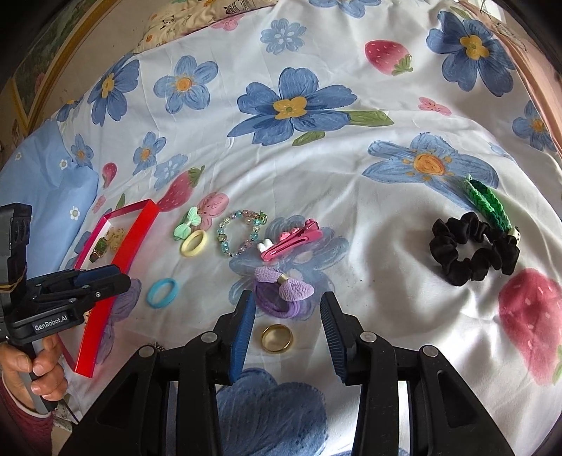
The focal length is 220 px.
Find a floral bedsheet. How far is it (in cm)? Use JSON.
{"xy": [352, 116], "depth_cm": 33.5}
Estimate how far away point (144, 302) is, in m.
0.203
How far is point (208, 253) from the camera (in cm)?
23.2
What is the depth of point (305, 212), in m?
0.219
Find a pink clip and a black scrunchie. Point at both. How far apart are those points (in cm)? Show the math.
Pink clip: at (299, 236), depth: about 19.4 cm
Black scrunchie: at (443, 250), depth: about 13.0 cm
Offset in the image plane: about 10.6 cm
Depth offset = 19.4 - 13.0 = 6.4 cm
Straight-line distance = sqrt(offset in the image plane^2 + depth offset^2) = sqrt(10.6^2 + 6.4^2) = 12.4 cm
